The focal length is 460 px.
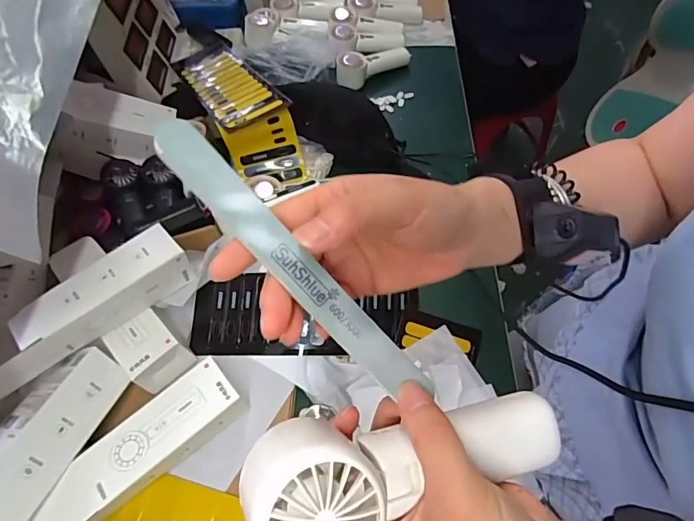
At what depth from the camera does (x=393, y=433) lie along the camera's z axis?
224mm

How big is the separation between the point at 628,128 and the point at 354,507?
128.5 cm

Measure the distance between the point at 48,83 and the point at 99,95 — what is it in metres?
0.541

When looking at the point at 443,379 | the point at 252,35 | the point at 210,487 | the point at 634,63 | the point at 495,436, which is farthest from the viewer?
the point at 634,63

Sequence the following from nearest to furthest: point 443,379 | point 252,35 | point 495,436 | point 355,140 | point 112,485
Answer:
point 495,436, point 112,485, point 443,379, point 355,140, point 252,35

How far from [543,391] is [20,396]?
0.577 metres

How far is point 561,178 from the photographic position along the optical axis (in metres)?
0.293

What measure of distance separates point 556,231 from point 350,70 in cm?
72.1

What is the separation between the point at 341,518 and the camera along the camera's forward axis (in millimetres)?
187

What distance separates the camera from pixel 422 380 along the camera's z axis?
0.224 meters

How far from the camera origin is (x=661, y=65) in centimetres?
108.5

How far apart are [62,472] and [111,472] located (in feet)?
0.167

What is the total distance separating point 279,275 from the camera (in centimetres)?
21.1

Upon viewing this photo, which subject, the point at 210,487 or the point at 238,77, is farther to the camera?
the point at 238,77

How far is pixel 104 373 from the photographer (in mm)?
545

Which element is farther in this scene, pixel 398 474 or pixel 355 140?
pixel 355 140

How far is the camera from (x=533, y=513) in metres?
0.215

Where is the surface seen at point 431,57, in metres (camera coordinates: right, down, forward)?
(0.179, -0.429, 0.937)

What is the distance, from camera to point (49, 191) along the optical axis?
63.4 centimetres

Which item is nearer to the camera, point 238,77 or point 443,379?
point 443,379

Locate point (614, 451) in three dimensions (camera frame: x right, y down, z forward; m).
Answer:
(0.223, 0.158, 0.379)

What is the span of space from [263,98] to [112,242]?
323mm

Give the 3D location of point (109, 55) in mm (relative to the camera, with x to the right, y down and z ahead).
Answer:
(-372, -324, 717)
